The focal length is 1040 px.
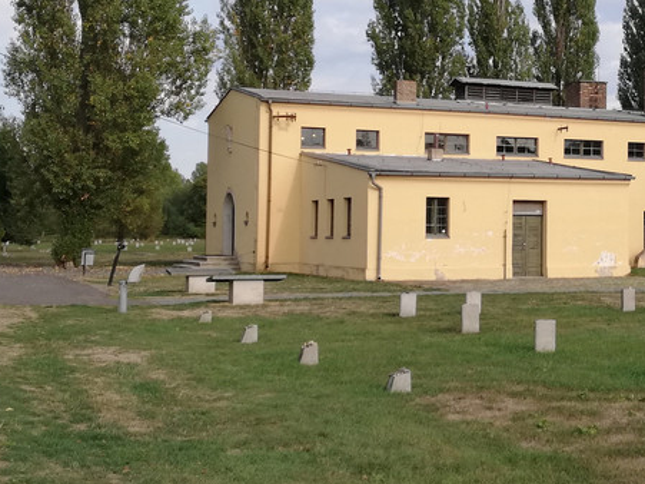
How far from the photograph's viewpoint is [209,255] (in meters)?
44.4

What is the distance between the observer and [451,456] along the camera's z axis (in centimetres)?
872

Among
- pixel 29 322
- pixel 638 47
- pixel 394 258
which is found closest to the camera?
pixel 29 322

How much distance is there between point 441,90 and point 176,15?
13.8 metres

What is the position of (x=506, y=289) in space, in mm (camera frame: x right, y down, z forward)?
(5098, 1335, 28374)

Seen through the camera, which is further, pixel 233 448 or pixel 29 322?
pixel 29 322

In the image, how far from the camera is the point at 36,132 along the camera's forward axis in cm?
3928

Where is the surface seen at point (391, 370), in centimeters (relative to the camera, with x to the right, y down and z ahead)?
(90, 165, 1352)

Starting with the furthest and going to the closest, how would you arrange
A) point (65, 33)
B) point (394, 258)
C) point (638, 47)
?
point (638, 47) → point (65, 33) → point (394, 258)

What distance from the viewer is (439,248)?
33.6 m

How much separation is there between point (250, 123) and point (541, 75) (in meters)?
18.6

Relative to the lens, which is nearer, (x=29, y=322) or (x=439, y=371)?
(x=439, y=371)

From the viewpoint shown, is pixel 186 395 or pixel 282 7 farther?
pixel 282 7

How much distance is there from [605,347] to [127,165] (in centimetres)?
2802

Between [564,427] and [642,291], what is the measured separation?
18.3 m

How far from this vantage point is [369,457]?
877cm

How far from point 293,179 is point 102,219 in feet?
25.3

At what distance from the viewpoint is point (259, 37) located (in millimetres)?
46347

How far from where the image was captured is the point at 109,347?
57.8ft

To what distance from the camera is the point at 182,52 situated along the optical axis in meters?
39.1

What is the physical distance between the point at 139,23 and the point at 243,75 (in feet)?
27.9

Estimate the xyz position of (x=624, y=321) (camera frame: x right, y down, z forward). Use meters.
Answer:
(5.74, 1.53, 19.26)

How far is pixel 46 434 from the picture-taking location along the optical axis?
10.4 m
